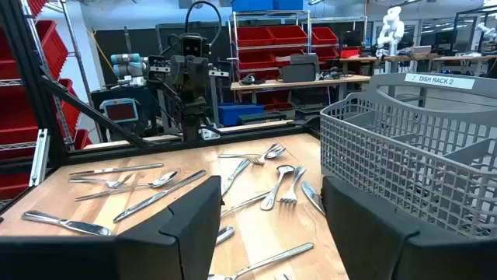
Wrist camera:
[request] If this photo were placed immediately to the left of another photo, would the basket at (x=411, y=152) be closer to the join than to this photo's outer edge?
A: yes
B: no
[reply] A
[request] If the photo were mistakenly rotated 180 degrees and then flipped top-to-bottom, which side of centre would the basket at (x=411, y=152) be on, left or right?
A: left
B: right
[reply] A
